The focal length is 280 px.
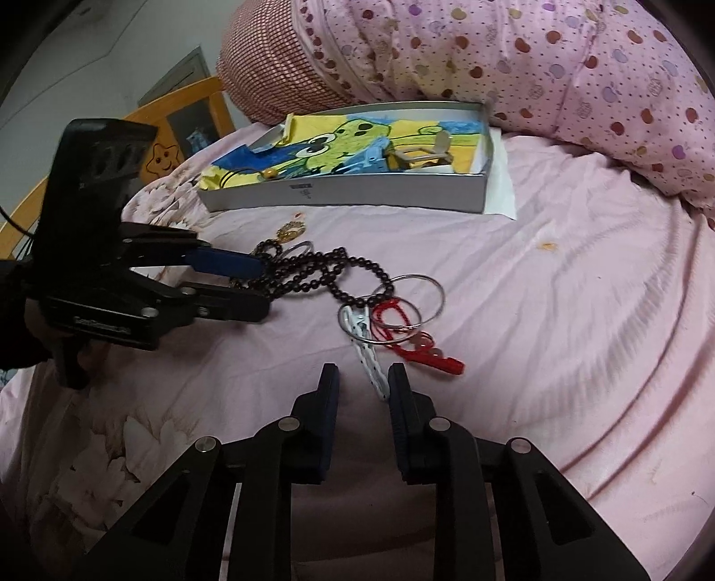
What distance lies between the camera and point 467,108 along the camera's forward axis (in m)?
0.30

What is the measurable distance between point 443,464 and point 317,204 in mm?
241

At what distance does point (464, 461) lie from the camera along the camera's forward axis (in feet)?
0.20

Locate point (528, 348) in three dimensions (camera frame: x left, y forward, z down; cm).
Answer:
(-8.2, 11.4, 2.3)

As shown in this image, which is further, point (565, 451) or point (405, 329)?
point (405, 329)

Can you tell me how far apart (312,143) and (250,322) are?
342 millimetres

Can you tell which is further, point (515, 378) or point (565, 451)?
point (515, 378)

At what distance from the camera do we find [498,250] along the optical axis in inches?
6.32

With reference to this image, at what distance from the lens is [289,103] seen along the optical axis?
44.6cm

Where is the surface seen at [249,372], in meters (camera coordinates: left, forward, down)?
(0.061, 0.140, 0.040)

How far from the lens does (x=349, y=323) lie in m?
0.15

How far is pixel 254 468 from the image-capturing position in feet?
0.18

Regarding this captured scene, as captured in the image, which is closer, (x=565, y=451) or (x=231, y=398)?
(x=565, y=451)

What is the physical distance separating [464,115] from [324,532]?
0.46 m

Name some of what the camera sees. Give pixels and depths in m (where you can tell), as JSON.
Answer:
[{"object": "pink bed sheet", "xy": [558, 276], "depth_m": 0.134}, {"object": "white beaded hair clip", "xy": [368, 357], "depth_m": 0.133}, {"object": "red cord bracelet", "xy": [416, 344]}, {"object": "larger thin silver ring", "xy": [413, 304]}, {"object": "shallow grey cardboard box", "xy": [357, 195], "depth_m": 0.226}]

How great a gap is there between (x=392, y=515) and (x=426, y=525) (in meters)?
0.01

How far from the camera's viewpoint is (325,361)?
0.14 m

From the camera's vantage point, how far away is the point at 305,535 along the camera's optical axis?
79mm
